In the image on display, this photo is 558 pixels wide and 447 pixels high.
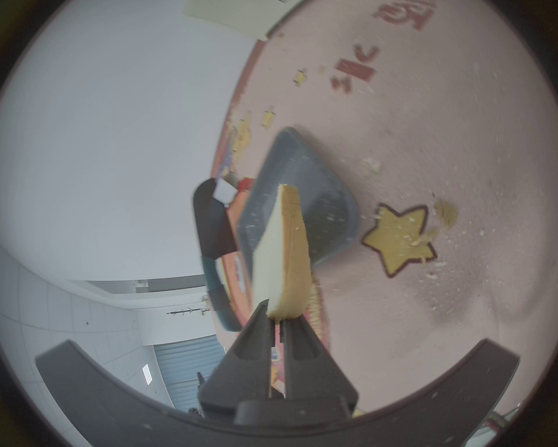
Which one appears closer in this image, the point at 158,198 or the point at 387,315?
the point at 387,315

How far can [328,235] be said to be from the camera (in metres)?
0.088

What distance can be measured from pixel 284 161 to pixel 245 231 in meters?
0.107

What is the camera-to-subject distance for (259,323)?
0.065 metres

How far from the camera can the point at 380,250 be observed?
6.5 centimetres

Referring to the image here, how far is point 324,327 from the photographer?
0.311ft

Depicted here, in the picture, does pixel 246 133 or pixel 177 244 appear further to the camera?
pixel 177 244

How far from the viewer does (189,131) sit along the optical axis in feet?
1.100

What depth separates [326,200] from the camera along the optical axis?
0.088 m

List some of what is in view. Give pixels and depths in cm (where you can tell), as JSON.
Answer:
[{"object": "plate", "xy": [326, 203], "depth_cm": 8.8}, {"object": "bread", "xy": [283, 256]}]

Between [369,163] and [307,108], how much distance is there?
0.067 metres

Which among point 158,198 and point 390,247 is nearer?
point 390,247

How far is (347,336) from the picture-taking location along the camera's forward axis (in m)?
0.079

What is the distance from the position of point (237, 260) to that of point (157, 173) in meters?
0.424

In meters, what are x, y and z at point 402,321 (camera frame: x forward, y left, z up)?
(0.054, -0.063, -0.050)

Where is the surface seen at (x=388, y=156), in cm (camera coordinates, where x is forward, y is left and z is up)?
(5.8, -5.3, 3.2)

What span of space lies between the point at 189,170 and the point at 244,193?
0.375 meters

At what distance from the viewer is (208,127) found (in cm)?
34.9
